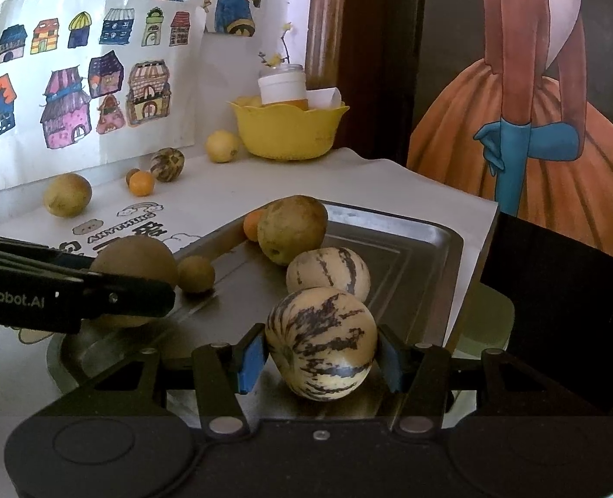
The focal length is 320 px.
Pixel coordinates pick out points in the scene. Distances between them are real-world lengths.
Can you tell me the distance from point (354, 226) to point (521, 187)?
538 mm

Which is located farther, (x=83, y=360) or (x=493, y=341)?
(x=493, y=341)

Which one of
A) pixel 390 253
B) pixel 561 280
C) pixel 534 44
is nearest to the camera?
pixel 390 253

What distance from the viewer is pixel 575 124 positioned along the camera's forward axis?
1.575 feet

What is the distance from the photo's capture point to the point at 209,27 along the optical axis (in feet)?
1.50

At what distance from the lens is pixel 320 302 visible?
4.88 inches

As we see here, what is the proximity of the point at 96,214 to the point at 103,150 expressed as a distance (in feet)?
0.41

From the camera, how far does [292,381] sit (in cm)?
12.1

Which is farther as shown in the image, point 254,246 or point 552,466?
point 254,246

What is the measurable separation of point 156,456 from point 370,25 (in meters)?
0.80

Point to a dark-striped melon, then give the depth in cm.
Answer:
(322, 349), 11.4 cm

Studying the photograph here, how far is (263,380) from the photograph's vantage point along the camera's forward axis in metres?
0.16

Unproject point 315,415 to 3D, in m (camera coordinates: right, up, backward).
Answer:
(0.004, -0.080, -0.143)

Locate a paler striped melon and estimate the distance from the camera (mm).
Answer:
(327, 273), 179 mm

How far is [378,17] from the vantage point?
2.023 feet

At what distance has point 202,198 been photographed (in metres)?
0.39

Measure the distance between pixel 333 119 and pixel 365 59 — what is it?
0.901 feet

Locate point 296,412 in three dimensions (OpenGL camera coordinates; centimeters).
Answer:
(-0.6, -8.0, -14.5)

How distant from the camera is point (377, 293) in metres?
0.23
